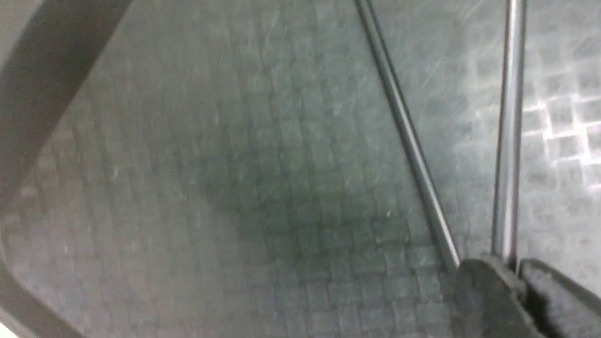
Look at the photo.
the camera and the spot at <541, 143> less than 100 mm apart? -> no
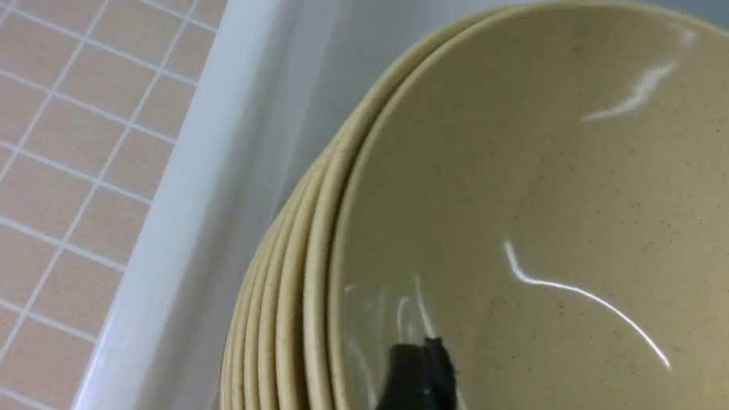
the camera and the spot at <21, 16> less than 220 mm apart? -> no
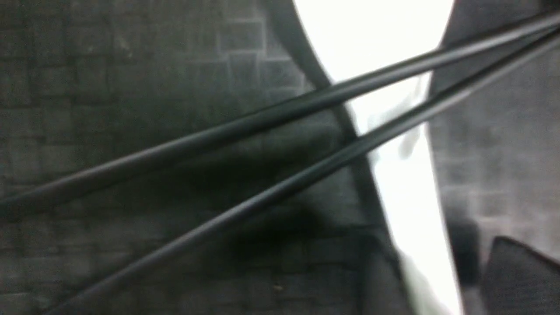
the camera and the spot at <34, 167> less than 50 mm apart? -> no
